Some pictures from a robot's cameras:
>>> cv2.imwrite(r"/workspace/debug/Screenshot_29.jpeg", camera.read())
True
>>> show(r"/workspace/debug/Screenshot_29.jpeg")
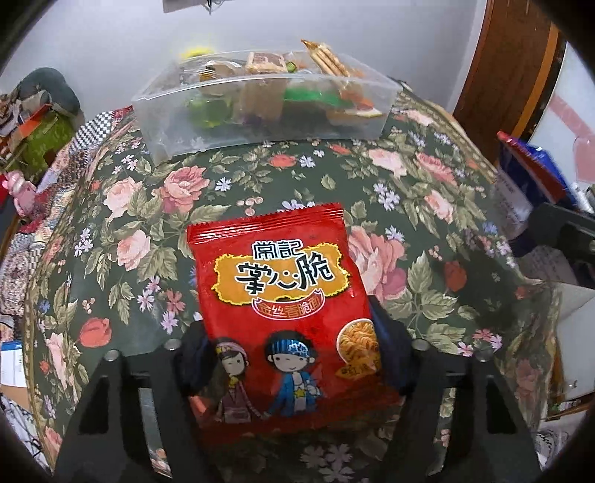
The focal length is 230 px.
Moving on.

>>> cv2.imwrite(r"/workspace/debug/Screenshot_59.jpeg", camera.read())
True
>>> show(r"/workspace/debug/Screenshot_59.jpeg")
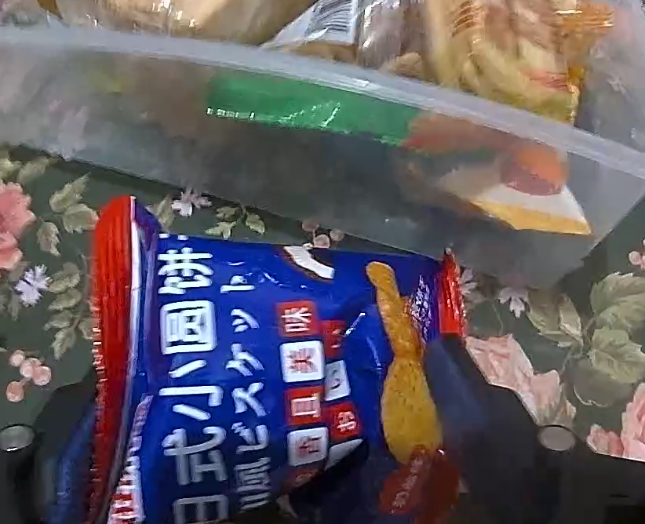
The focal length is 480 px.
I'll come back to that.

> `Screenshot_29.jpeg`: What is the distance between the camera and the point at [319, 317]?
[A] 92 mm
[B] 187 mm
[A] 92 mm
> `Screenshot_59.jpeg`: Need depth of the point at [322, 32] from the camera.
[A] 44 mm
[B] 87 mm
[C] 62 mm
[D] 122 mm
[D] 122 mm
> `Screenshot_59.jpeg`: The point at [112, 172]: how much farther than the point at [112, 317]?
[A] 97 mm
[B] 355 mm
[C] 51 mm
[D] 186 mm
[A] 97 mm
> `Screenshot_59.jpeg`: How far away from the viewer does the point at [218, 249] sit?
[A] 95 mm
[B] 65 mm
[A] 95 mm
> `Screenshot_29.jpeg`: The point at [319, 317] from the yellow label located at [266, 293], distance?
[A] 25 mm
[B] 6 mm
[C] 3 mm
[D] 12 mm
[A] 25 mm
